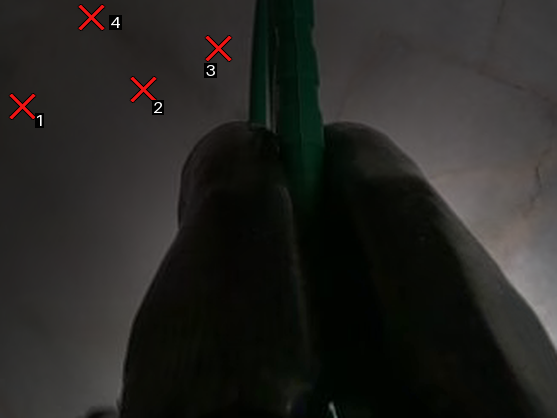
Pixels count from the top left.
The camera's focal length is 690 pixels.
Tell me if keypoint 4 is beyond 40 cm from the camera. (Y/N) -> Y.
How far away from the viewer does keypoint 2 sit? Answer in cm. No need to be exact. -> 64
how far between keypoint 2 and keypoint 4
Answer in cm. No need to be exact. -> 9
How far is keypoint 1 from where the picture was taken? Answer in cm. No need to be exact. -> 63
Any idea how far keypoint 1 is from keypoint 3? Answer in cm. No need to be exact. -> 20
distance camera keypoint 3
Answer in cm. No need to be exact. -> 64
